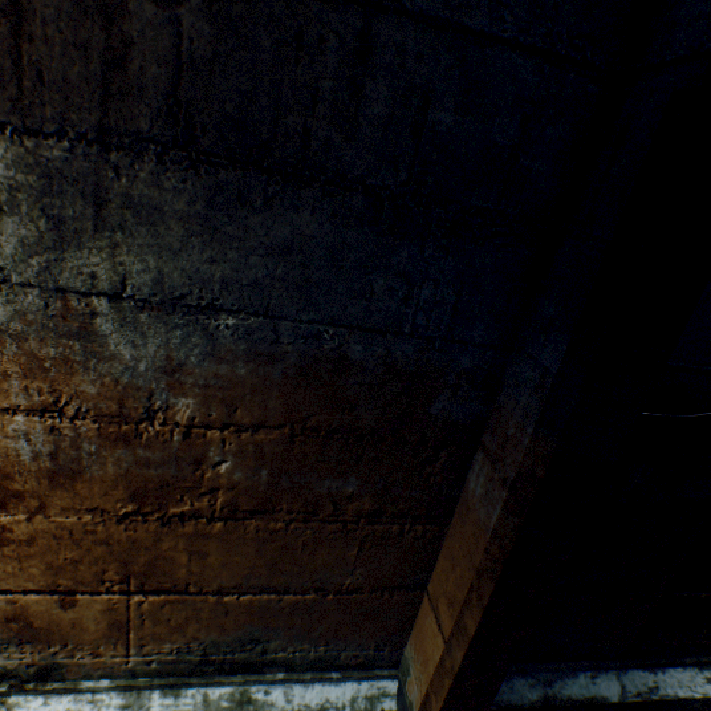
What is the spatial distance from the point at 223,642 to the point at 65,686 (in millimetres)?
553

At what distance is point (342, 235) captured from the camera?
1010 millimetres

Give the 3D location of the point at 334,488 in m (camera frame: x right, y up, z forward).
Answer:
(-0.07, -0.41, 1.32)

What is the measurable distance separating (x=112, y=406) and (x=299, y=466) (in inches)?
21.2

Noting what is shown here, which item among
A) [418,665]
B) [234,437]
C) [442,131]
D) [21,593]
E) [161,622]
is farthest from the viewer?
[418,665]

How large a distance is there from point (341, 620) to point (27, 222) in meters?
1.59

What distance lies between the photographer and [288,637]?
157 centimetres

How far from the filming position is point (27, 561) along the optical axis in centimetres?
122

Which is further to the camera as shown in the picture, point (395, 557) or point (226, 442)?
point (395, 557)

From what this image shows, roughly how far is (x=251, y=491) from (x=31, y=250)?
84cm

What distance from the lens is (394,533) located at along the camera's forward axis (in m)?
1.45

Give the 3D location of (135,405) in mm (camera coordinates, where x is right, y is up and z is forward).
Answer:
(-578, -130, 1086)

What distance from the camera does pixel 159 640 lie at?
1.46 metres

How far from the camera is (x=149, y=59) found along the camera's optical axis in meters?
0.80

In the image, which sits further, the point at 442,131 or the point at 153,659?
the point at 153,659

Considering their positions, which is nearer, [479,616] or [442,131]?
[442,131]

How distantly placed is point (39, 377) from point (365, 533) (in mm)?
1058

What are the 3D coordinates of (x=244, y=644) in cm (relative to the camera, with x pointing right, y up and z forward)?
(-41, -105, 154)

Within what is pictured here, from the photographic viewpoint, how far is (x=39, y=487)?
44.6 inches

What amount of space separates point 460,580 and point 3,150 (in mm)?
1629

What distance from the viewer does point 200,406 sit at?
1.12 meters

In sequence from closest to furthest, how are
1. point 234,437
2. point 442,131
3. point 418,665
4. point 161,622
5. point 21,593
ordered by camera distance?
point 442,131 → point 234,437 → point 21,593 → point 161,622 → point 418,665

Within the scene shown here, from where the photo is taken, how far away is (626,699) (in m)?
2.00
